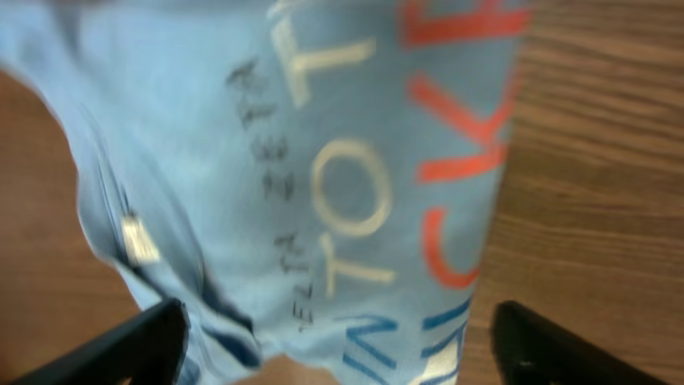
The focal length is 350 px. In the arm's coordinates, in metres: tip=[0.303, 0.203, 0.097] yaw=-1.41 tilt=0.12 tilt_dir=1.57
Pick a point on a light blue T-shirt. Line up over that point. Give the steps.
Light blue T-shirt: pixel (285, 124)
Where the gripper would land: (362, 182)
Error right in the image ≈ -0.041 m
Error up in the image ≈ 0.030 m
Image right, in the arm's axes = (cos(yaw), sin(yaw)) = (cos(-1.41), sin(-1.41)) = (0.160, -0.987)
Image up, in the arm's axes = (-sin(yaw), cos(yaw)) = (0.987, 0.160)
Move = error right × image right + error up × image up = -0.041 × (0.160, -0.987) + 0.030 × (0.987, 0.160) = (0.023, 0.045) m
Goal = tip + move = (0.303, 0.203) + (0.023, 0.045) = (0.326, 0.248) m
Distance to move = √(0.023² + 0.045²) = 0.051 m
Lined up to begin with (within 0.02 m)? 0.051 ≥ 0.02, so no
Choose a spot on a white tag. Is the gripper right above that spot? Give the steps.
White tag: pixel (141, 249)
Where the gripper would land: (362, 182)
Error right in the image ≈ -0.141 m
Error up in the image ≈ -0.054 m
Image right, in the arm's axes = (cos(yaw), sin(yaw)) = (cos(-1.41), sin(-1.41)) = (0.160, -0.987)
Image up, in the arm's axes = (-sin(yaw), cos(yaw)) = (0.987, 0.160)
Move = error right × image right + error up × image up = -0.141 × (0.160, -0.987) + (-0.054) × (0.987, 0.160) = (-0.076, 0.131) m
Goal = tip + move = (0.303, 0.203) + (-0.076, 0.131) = (0.227, 0.334) m
Distance to move = √((-0.076)² + 0.131²) = 0.151 m
Lined up (within 0.02 m)? 0.151 ≥ 0.02, so no
